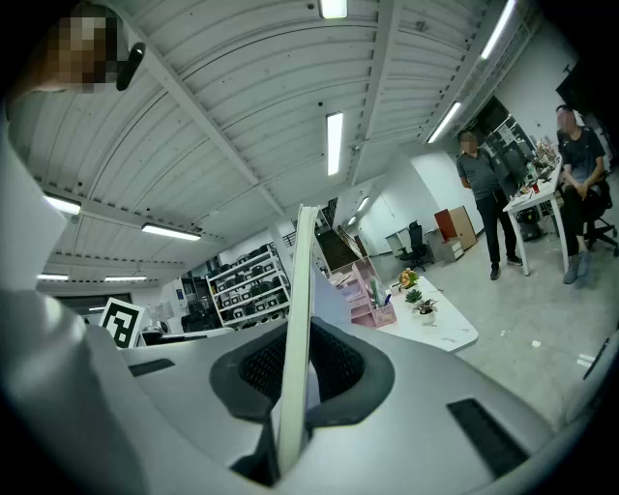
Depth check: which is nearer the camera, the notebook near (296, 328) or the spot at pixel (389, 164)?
The notebook near (296, 328)
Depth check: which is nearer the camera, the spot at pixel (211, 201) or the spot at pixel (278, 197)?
The spot at pixel (211, 201)
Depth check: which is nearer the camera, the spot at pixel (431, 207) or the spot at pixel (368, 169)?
The spot at pixel (431, 207)
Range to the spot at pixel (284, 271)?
3.68 m
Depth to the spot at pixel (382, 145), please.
2.67 m
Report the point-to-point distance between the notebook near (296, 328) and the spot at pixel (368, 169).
4.34 m
